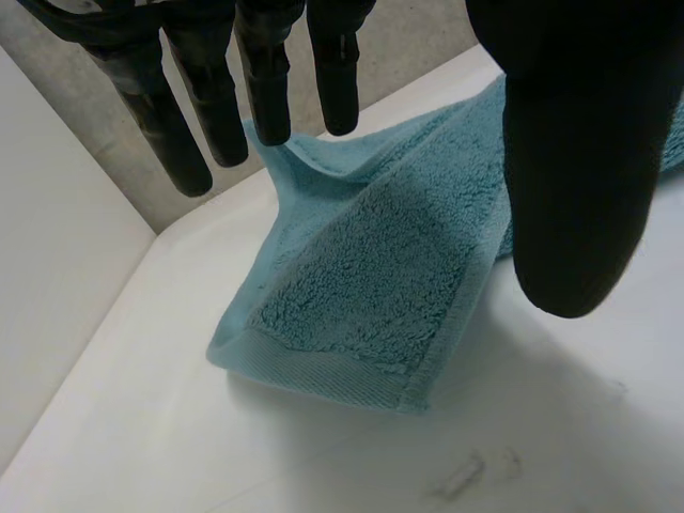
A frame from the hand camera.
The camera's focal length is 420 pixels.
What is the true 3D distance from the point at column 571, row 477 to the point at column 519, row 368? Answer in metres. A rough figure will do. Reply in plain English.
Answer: The real-world distance between the point at column 571, row 477 and the point at column 519, row 368 is approximately 0.04 m.
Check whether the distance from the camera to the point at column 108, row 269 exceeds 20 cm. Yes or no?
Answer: Yes
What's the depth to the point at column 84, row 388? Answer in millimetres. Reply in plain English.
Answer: The distance between the lens and the point at column 84, row 388 is 315 mm.
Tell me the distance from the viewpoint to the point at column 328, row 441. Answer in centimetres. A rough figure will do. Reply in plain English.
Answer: The camera is separated from the point at column 328, row 441 by 17 cm.
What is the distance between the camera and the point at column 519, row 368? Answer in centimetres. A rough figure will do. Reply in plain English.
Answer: The depth of the point at column 519, row 368 is 15 cm.
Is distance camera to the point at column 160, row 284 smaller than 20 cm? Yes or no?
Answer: No
